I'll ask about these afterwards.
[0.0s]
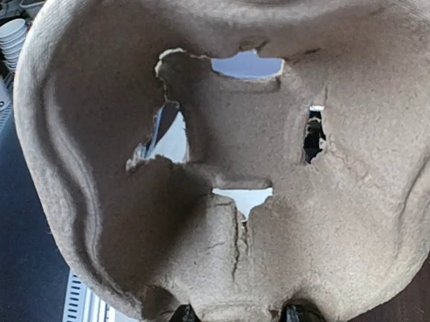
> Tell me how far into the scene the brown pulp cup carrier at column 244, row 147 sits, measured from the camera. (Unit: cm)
9.6 cm
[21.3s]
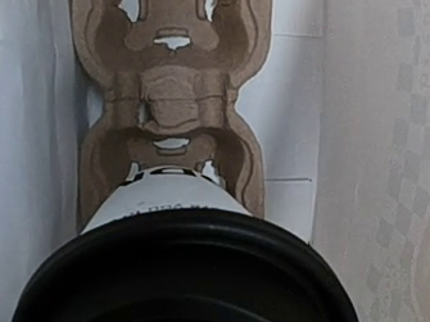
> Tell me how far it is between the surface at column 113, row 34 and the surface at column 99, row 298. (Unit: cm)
18.8 cm
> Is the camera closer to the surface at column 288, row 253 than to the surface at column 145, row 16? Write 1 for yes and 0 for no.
1
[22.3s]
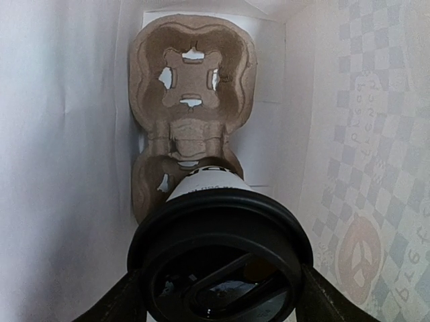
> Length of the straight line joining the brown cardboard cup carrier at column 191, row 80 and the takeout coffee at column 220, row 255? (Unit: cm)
16.8 cm
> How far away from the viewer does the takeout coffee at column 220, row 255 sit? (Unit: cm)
8.0 cm
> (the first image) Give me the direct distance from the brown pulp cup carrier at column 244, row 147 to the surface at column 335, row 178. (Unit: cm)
3.1 cm
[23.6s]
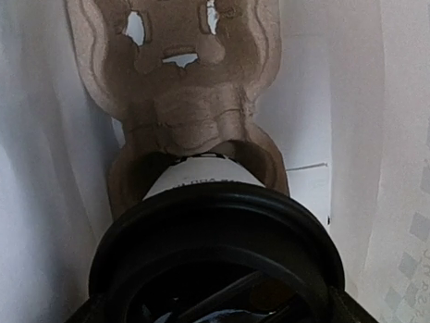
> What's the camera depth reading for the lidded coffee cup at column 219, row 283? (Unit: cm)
8.9 cm
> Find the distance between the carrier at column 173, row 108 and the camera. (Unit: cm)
16.6 cm
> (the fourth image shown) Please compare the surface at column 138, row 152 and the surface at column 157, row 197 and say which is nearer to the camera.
the surface at column 157, row 197
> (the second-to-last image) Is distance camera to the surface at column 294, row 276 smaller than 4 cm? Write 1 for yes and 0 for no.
0
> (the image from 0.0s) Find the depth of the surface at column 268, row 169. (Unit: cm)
9.8 cm
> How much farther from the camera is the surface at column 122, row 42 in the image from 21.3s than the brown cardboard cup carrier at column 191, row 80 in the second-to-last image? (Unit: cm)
3.8 cm
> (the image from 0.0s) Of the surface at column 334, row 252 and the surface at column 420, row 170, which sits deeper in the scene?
the surface at column 334, row 252
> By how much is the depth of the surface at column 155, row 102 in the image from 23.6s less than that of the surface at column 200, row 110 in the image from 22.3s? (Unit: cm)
4.2 cm
